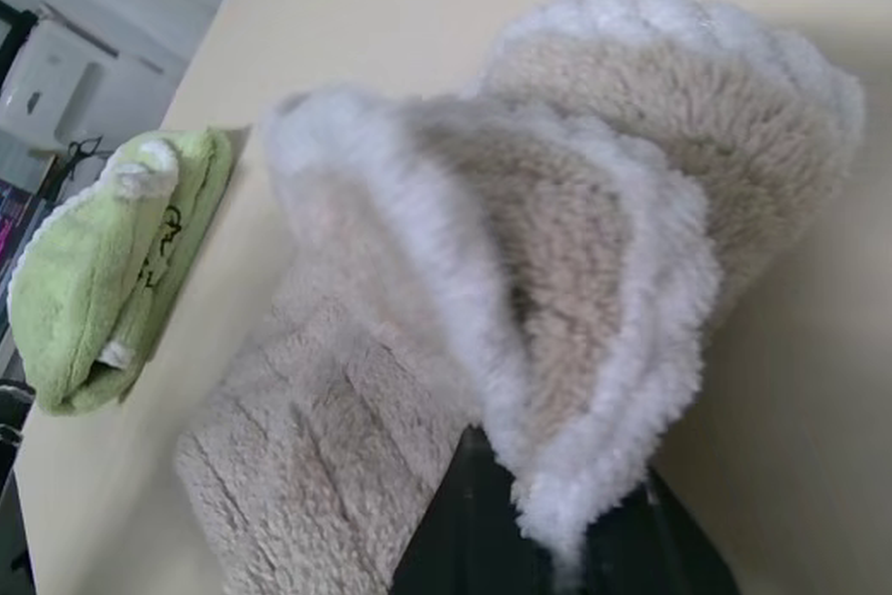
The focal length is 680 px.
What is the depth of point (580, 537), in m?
0.062
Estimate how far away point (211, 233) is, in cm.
33.4
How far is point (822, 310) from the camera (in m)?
0.091
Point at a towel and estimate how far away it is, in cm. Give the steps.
Pixel: (98, 274)
Opposite edges: (41, 402), (164, 133)
Apparent size = sqrt((164 - 41)**2 + (402 - 133)**2) = 296 px
Actual size ~ 15.5 cm
Distance = focal length * actual size / apparent size = 680 * 15.5 / 296 = 35.6 cm
